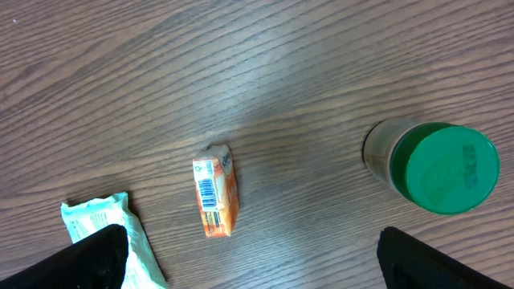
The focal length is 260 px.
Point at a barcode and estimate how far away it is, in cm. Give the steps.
Pixel: (206, 185)
Edges: (205, 179), (210, 208)
Size in pixels = sqrt((210 - 205)^2 + (208 - 179)^2) = 29 px
Actual size ≈ 2.6 cm
Distance = focal length * actual size / size in pixels = 260 * 2.6 / 29 = 23.3 cm
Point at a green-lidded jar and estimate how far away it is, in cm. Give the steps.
Pixel: (434, 159)
Edges: (422, 206), (439, 122)
Size in pixels = sqrt((439 - 422)^2 + (206 - 122)^2) = 86 px
Actual size ≈ 6.1 cm
Distance = focal length * actual size / size in pixels = 260 * 6.1 / 86 = 18.4 cm
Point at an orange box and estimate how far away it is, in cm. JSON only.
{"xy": [213, 168], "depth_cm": 21.9}
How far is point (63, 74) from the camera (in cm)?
26.3
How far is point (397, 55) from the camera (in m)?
0.249
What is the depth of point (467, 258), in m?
0.280
